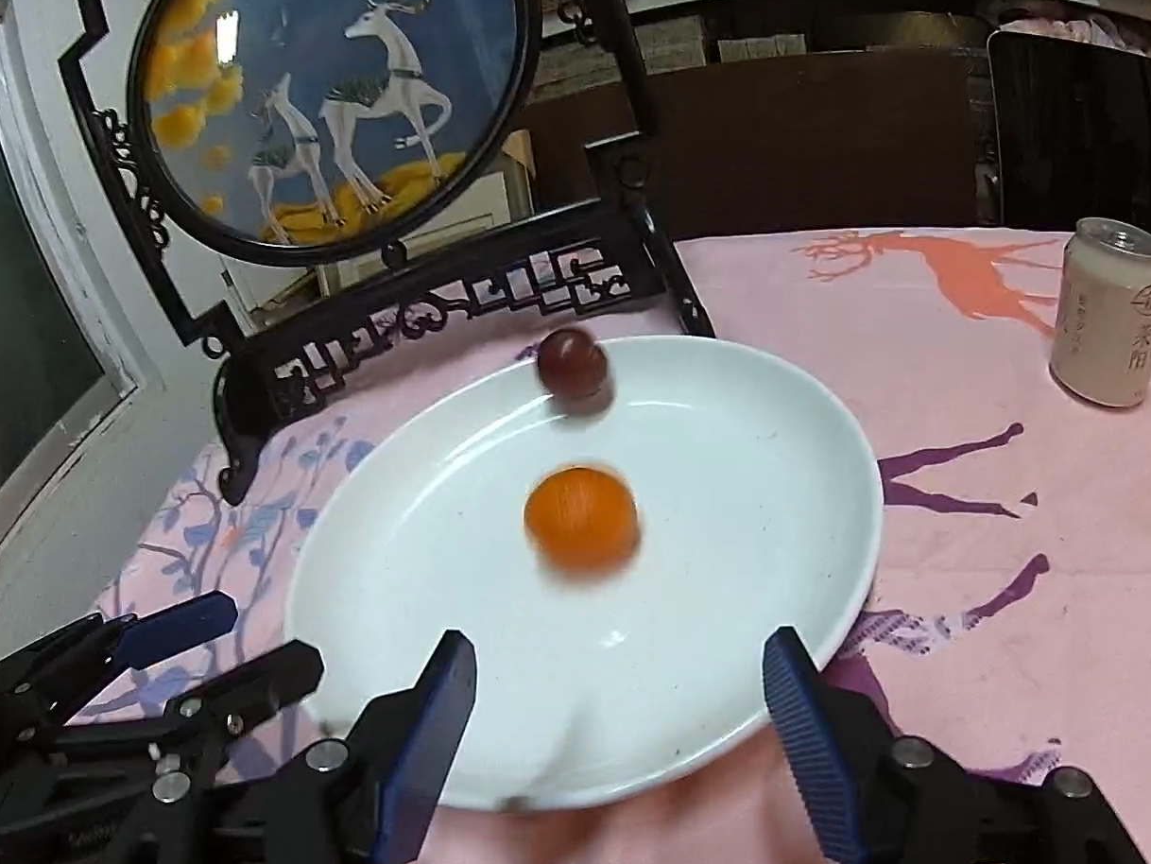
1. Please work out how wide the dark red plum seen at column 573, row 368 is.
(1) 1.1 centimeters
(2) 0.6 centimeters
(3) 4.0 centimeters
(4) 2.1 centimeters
3
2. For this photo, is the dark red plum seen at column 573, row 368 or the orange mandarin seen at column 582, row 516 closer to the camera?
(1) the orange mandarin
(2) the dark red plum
1
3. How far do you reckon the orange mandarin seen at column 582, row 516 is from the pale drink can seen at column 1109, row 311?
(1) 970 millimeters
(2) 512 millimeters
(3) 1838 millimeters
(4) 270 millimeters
4
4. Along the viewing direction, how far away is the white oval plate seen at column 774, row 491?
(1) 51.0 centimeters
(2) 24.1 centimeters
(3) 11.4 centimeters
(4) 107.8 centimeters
2
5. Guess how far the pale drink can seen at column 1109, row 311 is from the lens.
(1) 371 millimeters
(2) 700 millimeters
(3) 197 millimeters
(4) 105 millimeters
3
